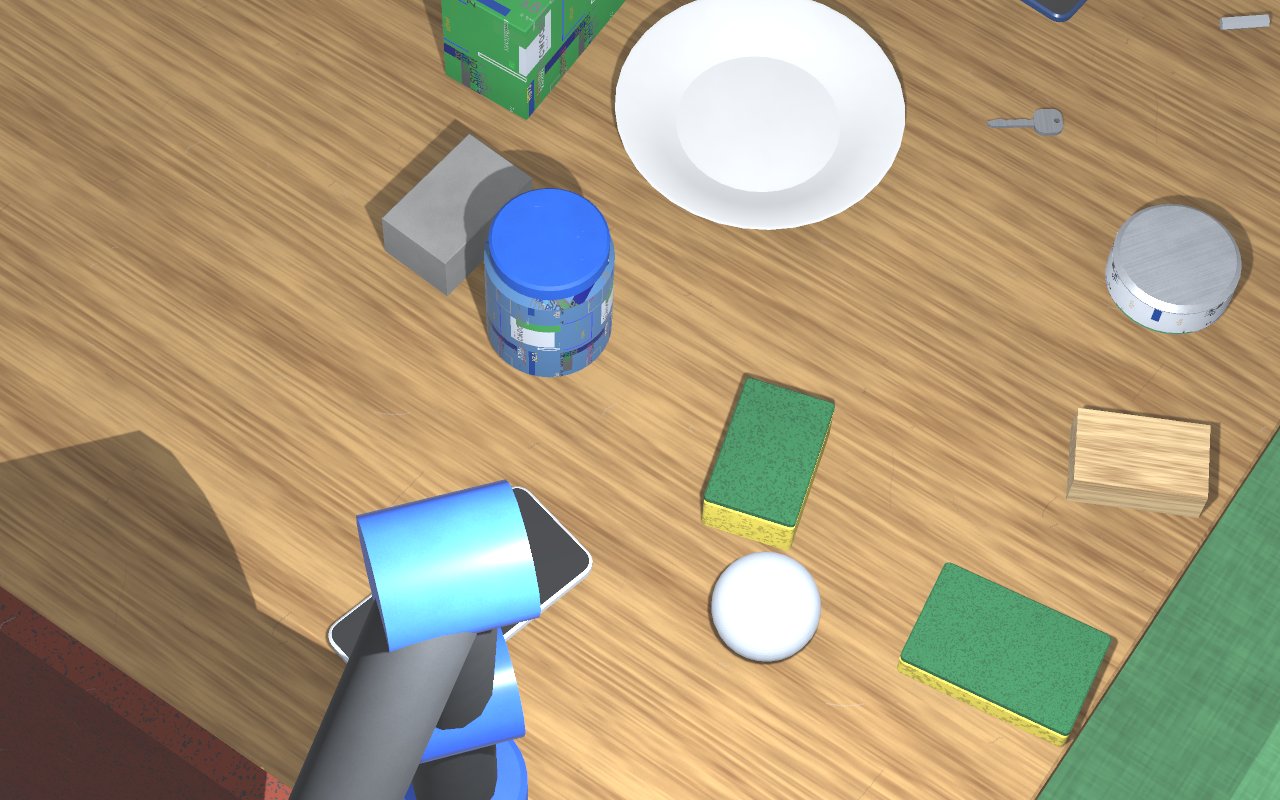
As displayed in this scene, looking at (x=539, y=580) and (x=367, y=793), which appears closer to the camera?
(x=367, y=793)

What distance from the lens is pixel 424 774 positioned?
4.818 feet

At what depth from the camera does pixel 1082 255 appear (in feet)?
5.78

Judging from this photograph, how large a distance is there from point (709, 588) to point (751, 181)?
30.3cm

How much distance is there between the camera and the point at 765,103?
5.937 feet

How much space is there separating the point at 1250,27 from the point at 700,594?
593 millimetres

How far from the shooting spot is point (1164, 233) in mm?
1732

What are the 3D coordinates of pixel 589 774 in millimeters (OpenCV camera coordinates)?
(-30, 225, 1575)

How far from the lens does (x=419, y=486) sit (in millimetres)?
1664

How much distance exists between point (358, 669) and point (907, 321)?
0.64m

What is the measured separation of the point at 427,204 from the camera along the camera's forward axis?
1.72m

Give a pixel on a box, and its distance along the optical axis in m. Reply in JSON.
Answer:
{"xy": [452, 213], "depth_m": 1.713}

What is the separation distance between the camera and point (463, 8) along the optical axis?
5.691 ft

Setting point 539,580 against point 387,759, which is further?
point 539,580

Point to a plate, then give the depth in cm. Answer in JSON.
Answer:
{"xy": [760, 111], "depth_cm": 180.6}

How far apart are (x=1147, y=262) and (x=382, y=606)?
0.74 metres

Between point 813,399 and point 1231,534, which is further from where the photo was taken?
point 1231,534

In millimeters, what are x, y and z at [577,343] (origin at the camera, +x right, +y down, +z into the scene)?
(-40, -36, 1669)

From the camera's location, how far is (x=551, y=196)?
164.1 cm
